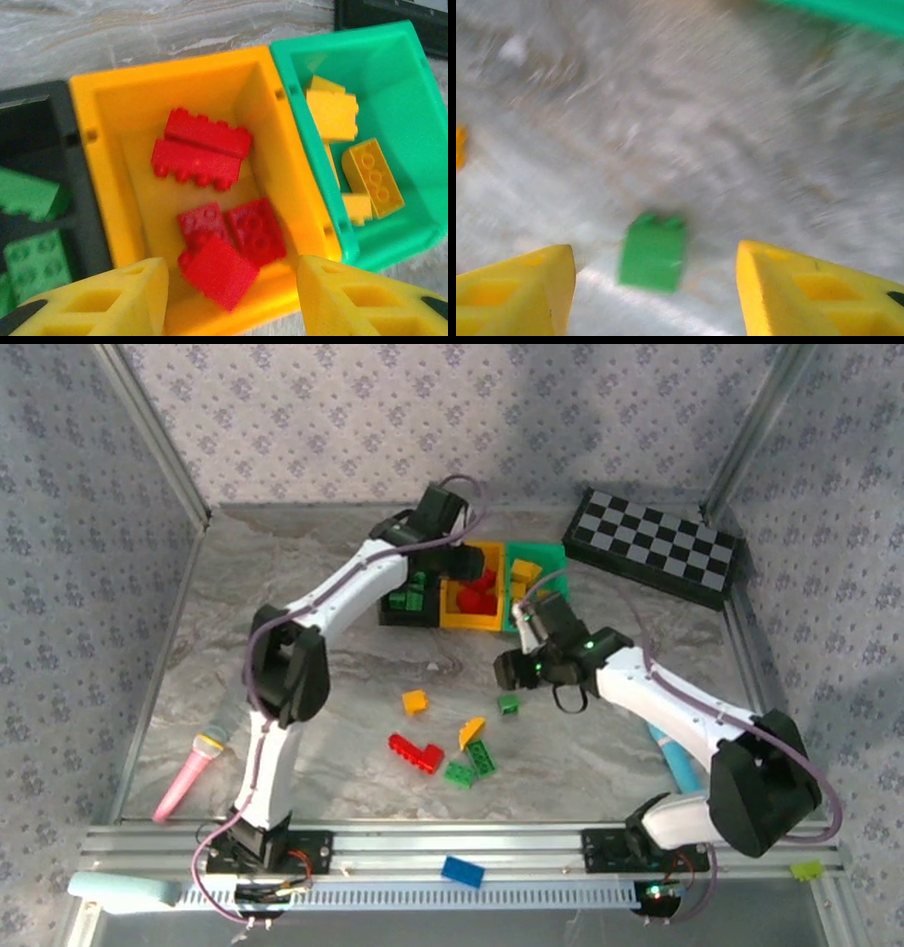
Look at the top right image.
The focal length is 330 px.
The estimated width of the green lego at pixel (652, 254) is 3.4 centimeters.
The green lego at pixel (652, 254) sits 17.3 centimeters from the camera.
